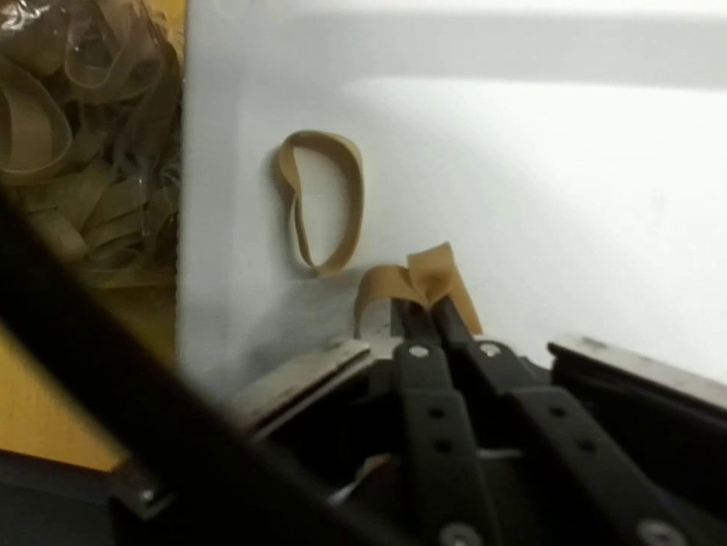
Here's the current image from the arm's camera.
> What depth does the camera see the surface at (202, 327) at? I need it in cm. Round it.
21
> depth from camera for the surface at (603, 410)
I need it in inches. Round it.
5
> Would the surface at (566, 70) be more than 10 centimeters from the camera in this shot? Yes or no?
yes
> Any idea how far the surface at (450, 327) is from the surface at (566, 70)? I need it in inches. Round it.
4
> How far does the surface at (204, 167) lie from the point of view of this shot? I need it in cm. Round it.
20
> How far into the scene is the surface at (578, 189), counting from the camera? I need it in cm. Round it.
19
